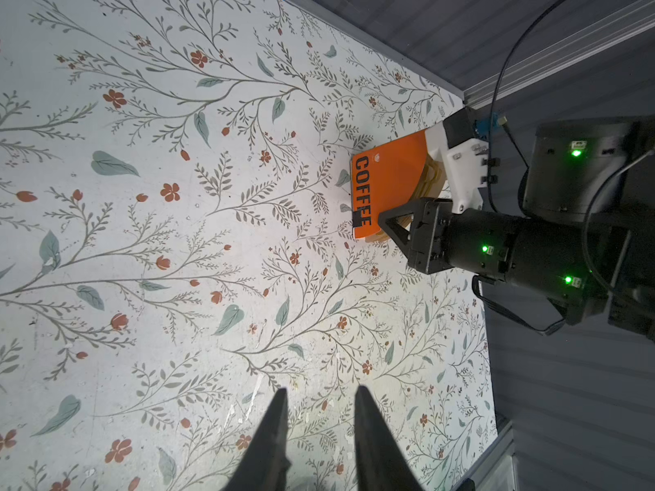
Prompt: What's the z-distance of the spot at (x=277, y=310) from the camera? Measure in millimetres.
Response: Its depth is about 307mm.

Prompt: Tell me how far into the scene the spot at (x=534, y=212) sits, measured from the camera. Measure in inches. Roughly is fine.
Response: Around 8in.

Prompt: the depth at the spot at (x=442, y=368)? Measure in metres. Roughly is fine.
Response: Estimated at 0.50m.

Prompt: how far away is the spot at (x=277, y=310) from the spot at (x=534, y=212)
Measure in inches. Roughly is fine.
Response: Straight line: 10in.

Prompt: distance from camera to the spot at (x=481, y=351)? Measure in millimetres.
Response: Around 593mm.

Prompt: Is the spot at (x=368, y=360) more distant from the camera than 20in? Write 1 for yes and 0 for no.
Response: 0

